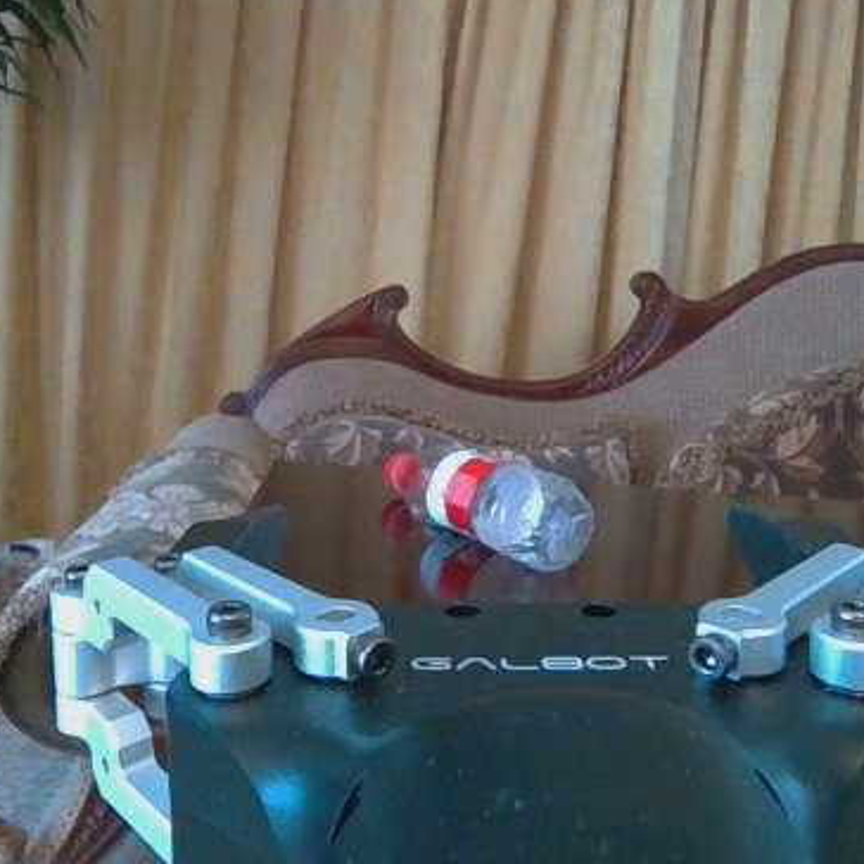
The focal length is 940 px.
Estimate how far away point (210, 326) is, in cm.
251.8
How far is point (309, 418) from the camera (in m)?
1.771
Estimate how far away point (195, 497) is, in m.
1.406
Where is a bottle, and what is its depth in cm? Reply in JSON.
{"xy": [530, 513], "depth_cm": 62.2}
